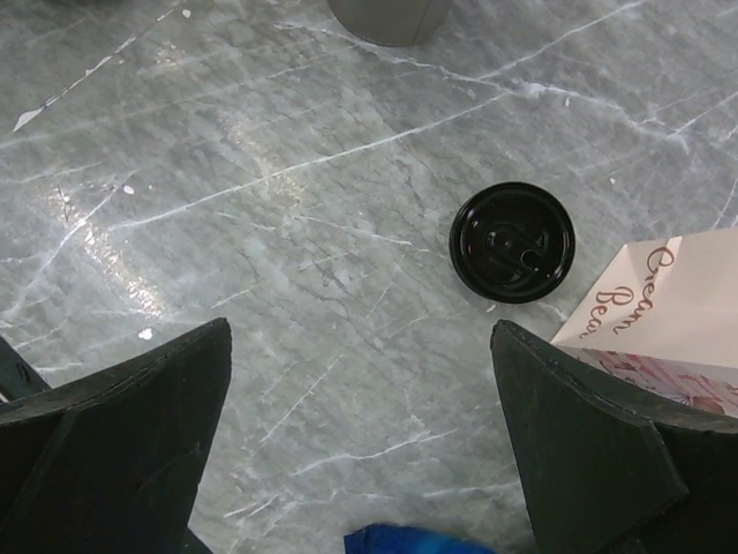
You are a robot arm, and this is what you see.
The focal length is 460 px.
(1) For alignment with the lid at pixel (513, 241), is a rightward move of the end effector required? Reply YES or NO.
Solution: YES
(2) How far ahead of your fingertips is the lid at pixel (513, 241), counting only the way the gripper faces in millimetres? Answer in a sentence.
Solution: The fingertips would come level with the lid at pixel (513, 241) after a forward move of 163 mm.
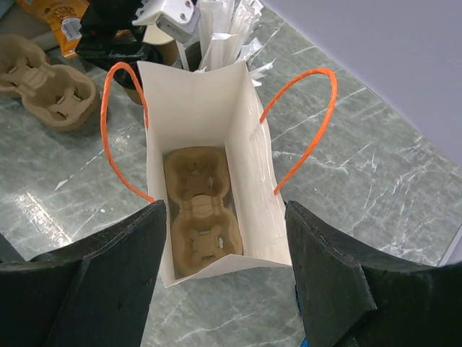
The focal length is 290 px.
(3) For alignment with the white paper bag at pixel (191, 101), is a rightward move of the end effector required? Reply YES or NO.
Solution: NO
(4) How far ahead of your fingertips is the white paper bag at pixel (191, 101), counting only the way the gripper faces in millimetres? Answer in a sentence.
Solution: The fingertips would come level with the white paper bag at pixel (191, 101) after a forward move of 199 mm.
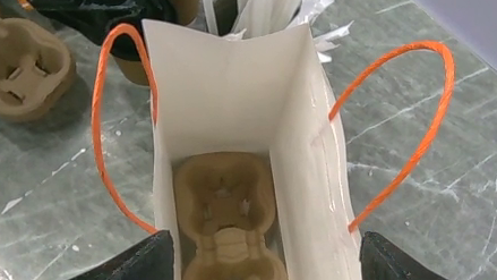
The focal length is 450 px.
(5) For alignment with the brown cup carrier at pixel (230, 257), is a rightward move of the end effector required? Reply YES or NO.
Solution: NO
(6) How far ahead of your fingertips is the brown cup carrier at pixel (230, 257), counting only the way the gripper faces in millimetres? Answer in a sentence.
Solution: The fingertips would come level with the brown cup carrier at pixel (230, 257) after a forward move of 156 mm.
